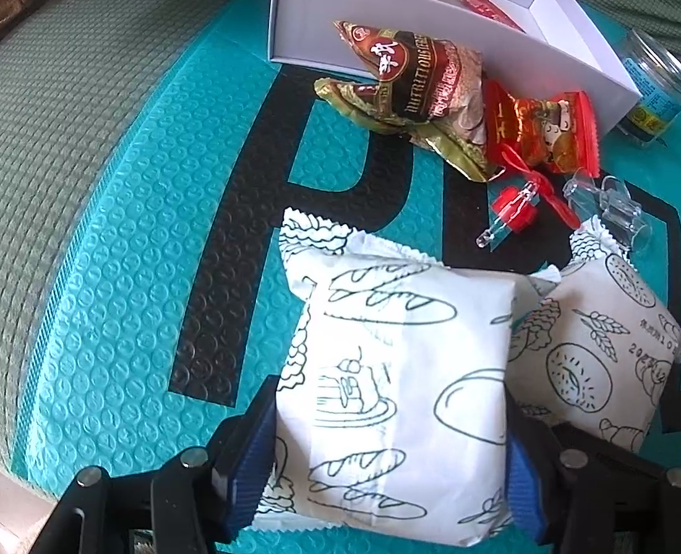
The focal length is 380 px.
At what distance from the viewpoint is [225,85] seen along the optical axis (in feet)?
0.568

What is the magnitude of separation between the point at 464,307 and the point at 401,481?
46 millimetres

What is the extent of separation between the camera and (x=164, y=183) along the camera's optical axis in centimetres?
14.6

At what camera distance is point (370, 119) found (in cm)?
15.9

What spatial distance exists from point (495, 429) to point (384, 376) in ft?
0.101

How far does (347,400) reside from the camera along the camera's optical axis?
91 millimetres

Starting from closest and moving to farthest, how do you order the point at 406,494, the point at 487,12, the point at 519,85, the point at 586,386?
the point at 406,494 < the point at 586,386 < the point at 519,85 < the point at 487,12

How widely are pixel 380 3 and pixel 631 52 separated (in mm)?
200

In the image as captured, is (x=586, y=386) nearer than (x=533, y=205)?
Yes

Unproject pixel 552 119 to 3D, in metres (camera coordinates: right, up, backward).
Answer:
(0.110, 0.085, -0.166)

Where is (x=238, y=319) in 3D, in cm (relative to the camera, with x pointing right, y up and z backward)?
(-3.6, -1.5, -13.0)

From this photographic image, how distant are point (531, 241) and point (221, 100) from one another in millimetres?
168

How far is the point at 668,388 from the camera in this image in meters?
0.149

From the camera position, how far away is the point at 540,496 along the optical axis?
2.44 inches

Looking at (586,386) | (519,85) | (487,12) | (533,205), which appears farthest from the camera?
(487,12)

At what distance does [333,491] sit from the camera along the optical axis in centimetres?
8.8

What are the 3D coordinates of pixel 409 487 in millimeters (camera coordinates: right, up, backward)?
(16, -52, -83)

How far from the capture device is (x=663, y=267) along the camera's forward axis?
183 millimetres

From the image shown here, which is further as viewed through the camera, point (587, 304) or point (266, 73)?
point (266, 73)

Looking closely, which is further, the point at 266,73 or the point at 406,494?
the point at 266,73

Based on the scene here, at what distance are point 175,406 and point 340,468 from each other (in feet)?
0.201

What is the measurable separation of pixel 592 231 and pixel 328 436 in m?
0.137

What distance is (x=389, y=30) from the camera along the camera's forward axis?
144 millimetres
